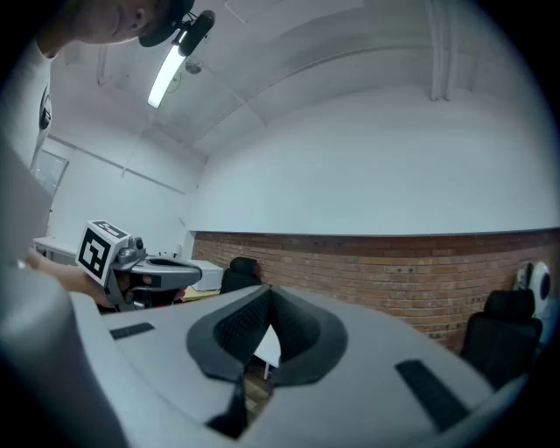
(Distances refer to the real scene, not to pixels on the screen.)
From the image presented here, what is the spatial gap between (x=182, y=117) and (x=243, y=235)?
2131 millimetres

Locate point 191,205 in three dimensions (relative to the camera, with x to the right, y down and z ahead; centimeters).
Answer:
(-162.7, -32.4, 219.7)

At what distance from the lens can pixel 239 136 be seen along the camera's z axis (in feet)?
6.265

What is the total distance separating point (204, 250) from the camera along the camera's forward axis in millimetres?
1896

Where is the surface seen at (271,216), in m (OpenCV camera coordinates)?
(-0.062, -0.054, 1.182)

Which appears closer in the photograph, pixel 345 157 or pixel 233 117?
pixel 345 157

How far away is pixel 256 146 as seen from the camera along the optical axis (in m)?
1.587

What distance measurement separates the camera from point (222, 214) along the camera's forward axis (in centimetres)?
159.3

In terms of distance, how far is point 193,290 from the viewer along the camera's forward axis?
1088mm

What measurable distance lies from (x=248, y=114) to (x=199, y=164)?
1.463 meters

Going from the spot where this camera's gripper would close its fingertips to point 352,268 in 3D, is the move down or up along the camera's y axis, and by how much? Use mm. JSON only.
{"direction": "down", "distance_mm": 278}

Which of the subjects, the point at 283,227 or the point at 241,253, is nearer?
the point at 283,227

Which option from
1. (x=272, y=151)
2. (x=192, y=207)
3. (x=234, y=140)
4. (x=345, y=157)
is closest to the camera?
(x=345, y=157)

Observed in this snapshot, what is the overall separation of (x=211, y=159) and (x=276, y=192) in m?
1.950

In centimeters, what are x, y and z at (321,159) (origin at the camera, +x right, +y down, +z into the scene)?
(37.0, -54.3, 104.9)

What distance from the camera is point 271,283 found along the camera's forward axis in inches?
45.68

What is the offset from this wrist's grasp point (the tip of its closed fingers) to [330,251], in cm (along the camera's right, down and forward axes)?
(40.9, 17.3, 87.0)

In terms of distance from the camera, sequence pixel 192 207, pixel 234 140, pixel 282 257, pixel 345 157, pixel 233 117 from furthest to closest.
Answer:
pixel 192 207 → pixel 234 140 → pixel 233 117 → pixel 282 257 → pixel 345 157

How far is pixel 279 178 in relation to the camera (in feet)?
4.076

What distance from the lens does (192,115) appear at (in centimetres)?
148.8

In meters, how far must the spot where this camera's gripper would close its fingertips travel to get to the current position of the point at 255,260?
1.199

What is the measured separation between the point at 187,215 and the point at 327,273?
2.414m

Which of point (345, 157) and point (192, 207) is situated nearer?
point (345, 157)

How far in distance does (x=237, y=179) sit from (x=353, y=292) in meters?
1.692

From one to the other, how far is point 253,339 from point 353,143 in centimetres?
129.8

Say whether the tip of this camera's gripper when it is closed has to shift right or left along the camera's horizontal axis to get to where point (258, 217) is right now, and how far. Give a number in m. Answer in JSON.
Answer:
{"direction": "left", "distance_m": 0.186}

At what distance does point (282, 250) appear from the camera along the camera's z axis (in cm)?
120.0
